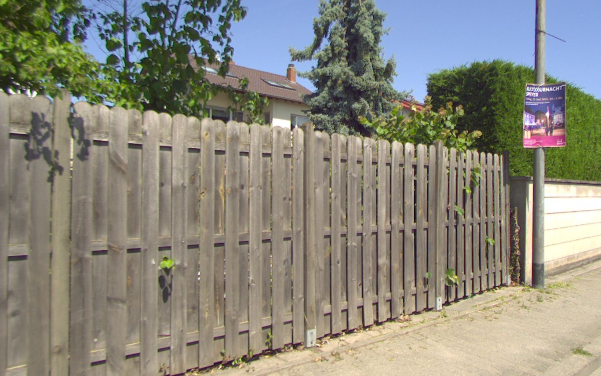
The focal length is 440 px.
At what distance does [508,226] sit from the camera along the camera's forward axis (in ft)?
20.3

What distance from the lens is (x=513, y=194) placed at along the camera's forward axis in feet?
20.9

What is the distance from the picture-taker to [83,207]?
282 cm

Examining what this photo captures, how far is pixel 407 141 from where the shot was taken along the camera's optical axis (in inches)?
209

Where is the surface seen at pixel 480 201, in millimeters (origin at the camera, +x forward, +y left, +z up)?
(5874, -2474, -177)

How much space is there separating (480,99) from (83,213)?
7.12 m

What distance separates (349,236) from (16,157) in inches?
105

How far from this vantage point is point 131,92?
11.8 feet

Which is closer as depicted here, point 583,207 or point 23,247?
point 23,247

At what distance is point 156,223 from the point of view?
311 cm

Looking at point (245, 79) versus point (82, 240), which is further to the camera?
point (245, 79)

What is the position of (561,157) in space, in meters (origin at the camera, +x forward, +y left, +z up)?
(9.25, -5.69, 0.65)

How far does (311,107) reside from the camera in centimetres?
2364

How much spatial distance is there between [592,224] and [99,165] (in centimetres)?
874

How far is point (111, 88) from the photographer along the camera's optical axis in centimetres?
324

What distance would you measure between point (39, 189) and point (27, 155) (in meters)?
0.20

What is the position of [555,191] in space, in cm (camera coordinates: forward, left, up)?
(690, -415, -6)

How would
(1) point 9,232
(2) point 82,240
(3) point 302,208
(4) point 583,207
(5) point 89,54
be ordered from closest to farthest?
(1) point 9,232
(2) point 82,240
(5) point 89,54
(3) point 302,208
(4) point 583,207

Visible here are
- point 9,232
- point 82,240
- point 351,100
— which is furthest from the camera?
point 351,100

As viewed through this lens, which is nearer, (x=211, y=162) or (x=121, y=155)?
(x=121, y=155)

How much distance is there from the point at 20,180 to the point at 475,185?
494 centimetres

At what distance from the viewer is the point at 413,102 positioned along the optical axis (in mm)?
5609

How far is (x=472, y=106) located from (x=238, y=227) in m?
6.18
